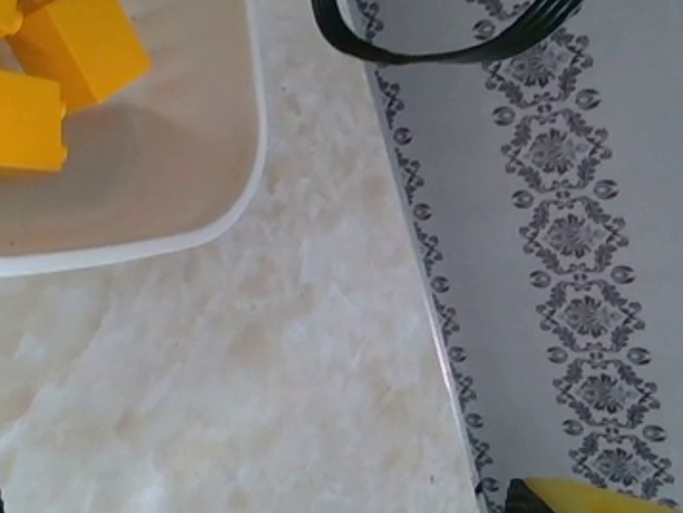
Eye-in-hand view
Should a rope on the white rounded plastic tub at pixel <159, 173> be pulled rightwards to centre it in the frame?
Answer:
yes
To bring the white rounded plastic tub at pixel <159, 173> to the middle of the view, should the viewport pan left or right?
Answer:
left
